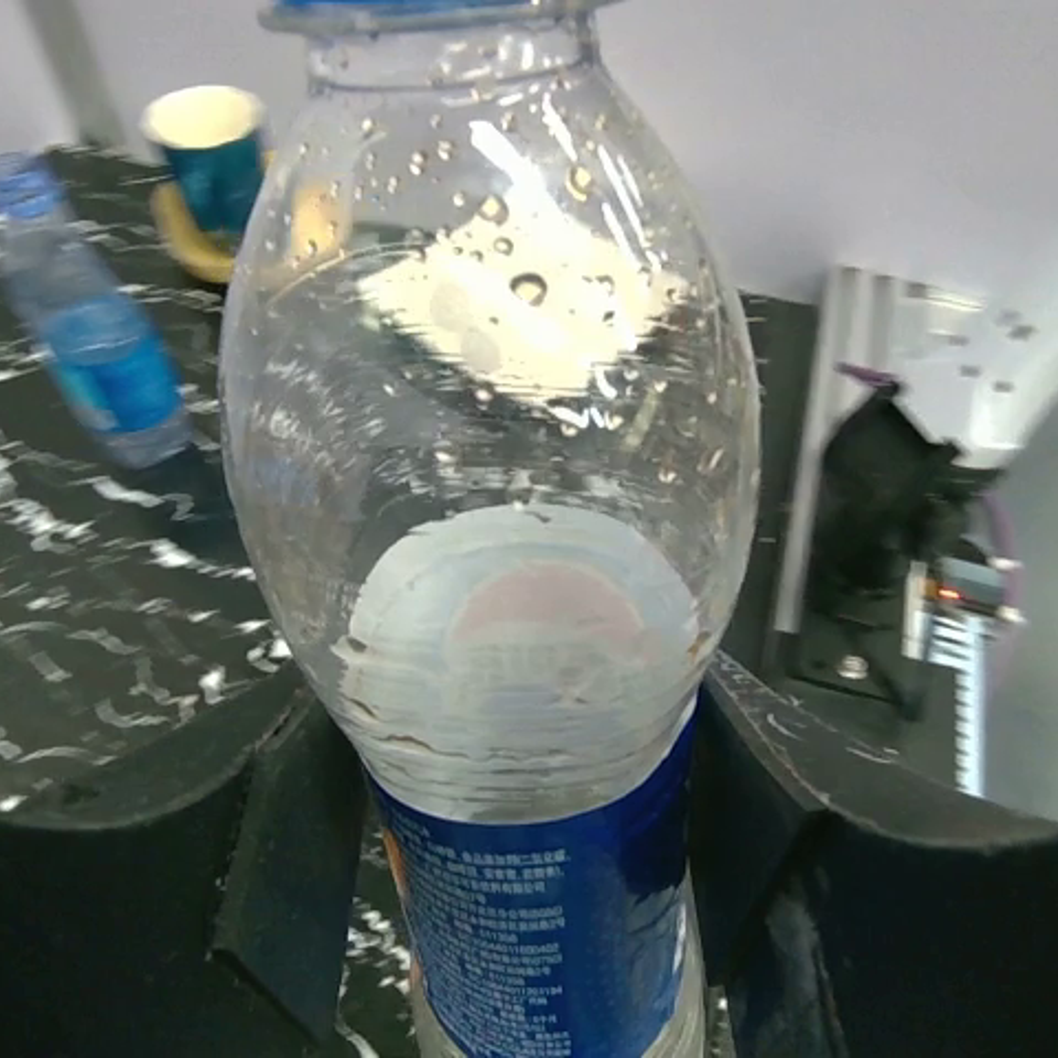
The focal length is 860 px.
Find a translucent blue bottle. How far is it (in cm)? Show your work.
Pixel: (93, 331)
Edges: (36, 336), (121, 288)
Size in pixels = √((121 − 36)² + (336 − 288)²) = 98 px
Actual size ≈ 5.7 cm
Distance from the camera = focal length × actual size / size in pixels = 860 × 5.7 / 98 = 50.0 cm
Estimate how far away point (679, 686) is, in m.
0.096
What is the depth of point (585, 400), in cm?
7.8
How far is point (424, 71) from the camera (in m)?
0.071
